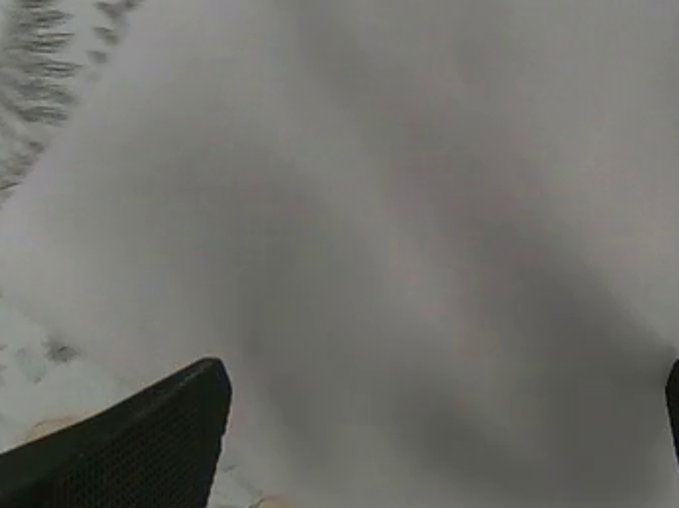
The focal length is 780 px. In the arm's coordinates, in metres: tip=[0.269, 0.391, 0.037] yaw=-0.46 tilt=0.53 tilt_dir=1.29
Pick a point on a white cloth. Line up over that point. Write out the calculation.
White cloth: pixel (506, 101)
Spot straight below the gripper: (460, 319)
Gap right in the image ≈ 0.010 m
Gap up in the image ≈ 0.048 m
Image right, in the arm's axes = (cos(yaw), sin(yaw)) = (cos(-0.46), sin(-0.46)) = (0.896, -0.444)
Image up, in the arm's axes = (-sin(yaw), cos(yaw)) = (0.444, 0.896)
Move = gap right × image right + gap up × image up = 0.010 × (0.896, -0.444) + 0.048 × (0.444, 0.896) = (0.030, 0.039) m
Target = tip + move = (0.269, 0.391) + (0.030, 0.039) = (0.299, 0.430) m
Length of the move = √(0.030² + 0.039²) = 0.049 m
Lined up already (within 0.02 m)? 0.049 ≥ 0.02, so no
